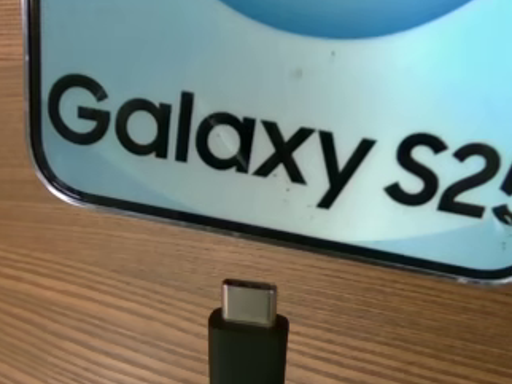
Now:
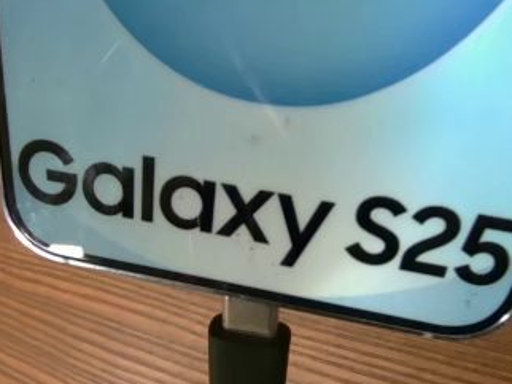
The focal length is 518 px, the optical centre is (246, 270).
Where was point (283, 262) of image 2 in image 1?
[320, 203]
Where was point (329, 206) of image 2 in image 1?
[370, 144]
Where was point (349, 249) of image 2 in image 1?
[387, 189]
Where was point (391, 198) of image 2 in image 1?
[433, 135]
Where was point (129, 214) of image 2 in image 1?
[163, 154]
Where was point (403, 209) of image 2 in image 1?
[443, 146]
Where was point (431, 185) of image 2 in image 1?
[472, 121]
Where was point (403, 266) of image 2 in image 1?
[441, 207]
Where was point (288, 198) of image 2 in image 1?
[329, 135]
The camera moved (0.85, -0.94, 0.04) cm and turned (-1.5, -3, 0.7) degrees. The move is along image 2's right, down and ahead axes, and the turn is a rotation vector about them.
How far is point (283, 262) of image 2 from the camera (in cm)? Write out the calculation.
In image 1: (320, 203)
Lens distortion: small
Without the rotation = (320, 203) rotated by (1.5, 3, -0.7) degrees = (347, 187)
Disparity in y = 187 − 262 = -75 px
Pixels from centre = 187 − 270 = -83 px
Depth = (focal length × move down − pixels from centre × move ahead) / disparity = (518 × (-0.94) − (-83) × 0.04) / (-75) = (-486.92 − (-3.32)) / (-75) = -483.6 / (-75) = 6.4 cm
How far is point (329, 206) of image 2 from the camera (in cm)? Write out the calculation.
In image 1: (370, 144)
Lens distortion: small
Without the rotation = (370, 144) rotated by (1.5, 3, -0.7) degrees = (398, 126)
Disparity in y = 126 − 206 = -80 px
Pixels from centre = 126 − 270 = -144 px
Depth = (focal length × move down − pixels from centre × move ahead) / disparity = (518 × (-0.94) − (-144) × 0.04) / (-80) = (-486.92 − (-5.76)) / (-80) = -481.16 / (-80) = 6.0 cm
